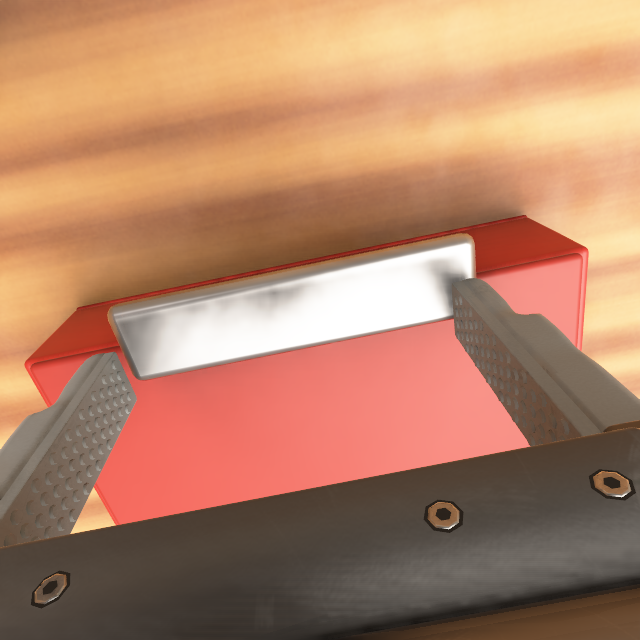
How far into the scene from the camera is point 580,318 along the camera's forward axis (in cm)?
18.2

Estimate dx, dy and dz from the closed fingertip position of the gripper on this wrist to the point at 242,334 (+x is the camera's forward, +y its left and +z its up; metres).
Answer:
(-0.002, 0.015, 0.003)

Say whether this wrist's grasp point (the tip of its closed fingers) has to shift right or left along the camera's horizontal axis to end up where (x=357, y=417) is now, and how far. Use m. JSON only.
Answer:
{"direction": "right", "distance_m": 0.026}

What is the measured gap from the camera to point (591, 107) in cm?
19.7

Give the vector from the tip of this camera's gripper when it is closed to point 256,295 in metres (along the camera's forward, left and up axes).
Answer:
(-0.008, 0.009, 0.015)

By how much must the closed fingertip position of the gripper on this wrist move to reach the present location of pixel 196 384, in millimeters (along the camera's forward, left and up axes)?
(26, 38, -18)

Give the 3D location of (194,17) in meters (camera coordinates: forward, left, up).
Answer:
(0.174, 0.048, 0.115)

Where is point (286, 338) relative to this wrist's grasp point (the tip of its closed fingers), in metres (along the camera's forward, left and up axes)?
(-0.001, 0.000, 0.001)

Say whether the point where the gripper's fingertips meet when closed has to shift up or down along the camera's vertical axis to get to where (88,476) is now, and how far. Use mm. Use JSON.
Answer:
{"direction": "down", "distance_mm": 34}

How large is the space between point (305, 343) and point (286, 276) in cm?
2.4

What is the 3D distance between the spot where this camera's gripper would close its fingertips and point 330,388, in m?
0.040

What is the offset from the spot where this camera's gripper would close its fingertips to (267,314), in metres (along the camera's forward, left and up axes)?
(-0.005, 0.006, 0.009)

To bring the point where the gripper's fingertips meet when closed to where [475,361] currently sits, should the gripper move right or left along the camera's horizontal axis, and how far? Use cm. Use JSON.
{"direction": "right", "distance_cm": 5.6}

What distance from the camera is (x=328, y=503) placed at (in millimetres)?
62

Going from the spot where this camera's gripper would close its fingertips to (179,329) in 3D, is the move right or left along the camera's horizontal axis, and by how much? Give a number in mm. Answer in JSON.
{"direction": "left", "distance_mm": 35}

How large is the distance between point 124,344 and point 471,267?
11.4 centimetres

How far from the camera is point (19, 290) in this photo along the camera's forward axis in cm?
21.8

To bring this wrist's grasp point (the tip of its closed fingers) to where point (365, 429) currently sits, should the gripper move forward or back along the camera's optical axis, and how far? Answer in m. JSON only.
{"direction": "forward", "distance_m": 0.041}

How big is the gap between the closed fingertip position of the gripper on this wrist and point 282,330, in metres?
0.005

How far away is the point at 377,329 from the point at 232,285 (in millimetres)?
49
